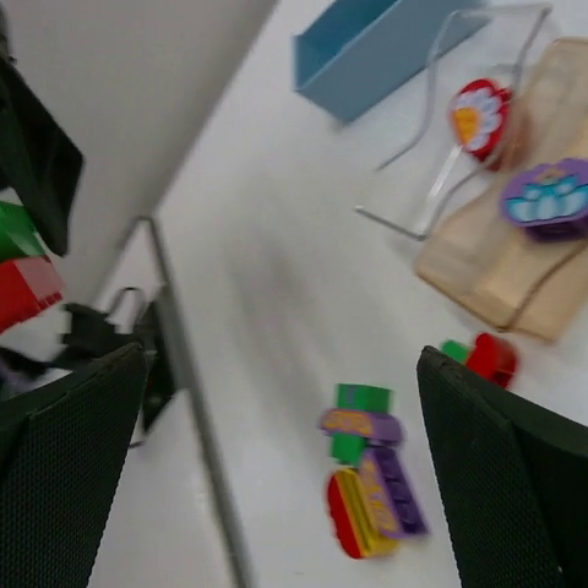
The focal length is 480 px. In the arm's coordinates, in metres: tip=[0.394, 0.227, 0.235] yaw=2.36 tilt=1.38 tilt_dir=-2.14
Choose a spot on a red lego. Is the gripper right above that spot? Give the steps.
Red lego: at (3, 297)
Where the gripper would land: (559, 428)
Offset right in the image ≈ -0.094 m
Offset up in the image ≈ 0.029 m
Image right, in the arm's axes = (cos(yaw), sin(yaw)) = (cos(2.36), sin(2.36)) = (-0.710, 0.704)
Image up, in the arm's axes = (-sin(yaw), cos(yaw)) = (-0.704, -0.710)
Move = offset right · image right + offset up · image up = -0.094 · (-0.710, 0.704) + 0.029 · (-0.704, -0.710) = (0.046, -0.087) m
Target = tip + move = (0.394, 0.227) + (0.046, -0.087) = (0.440, 0.140) m
Distance to move = √(0.046² + (-0.087)²) = 0.098 m
Lined up (within 0.02 m)? 0.098 ≥ 0.02, so no
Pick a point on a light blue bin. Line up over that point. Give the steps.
Light blue bin: at (365, 45)
Where the gripper would land: (559, 428)
Offset right in the image ≈ -0.071 m
Offset up in the image ≈ 0.326 m
Image right, in the arm's axes = (cos(yaw), sin(yaw)) = (cos(2.36), sin(2.36)) = (-0.710, 0.704)
Image up, in the arm's axes = (-sin(yaw), cos(yaw)) = (-0.704, -0.710)
Move = offset right · image right + offset up · image up = -0.071 · (-0.710, 0.704) + 0.326 · (-0.704, -0.710) = (-0.179, -0.281) m
Target = tip + move = (0.394, 0.227) + (-0.179, -0.281) = (0.215, -0.054) m
Distance to move = √((-0.179)² + (-0.281)²) = 0.333 m
Lined up already (within 0.02 m)? 0.333 ≥ 0.02, so no
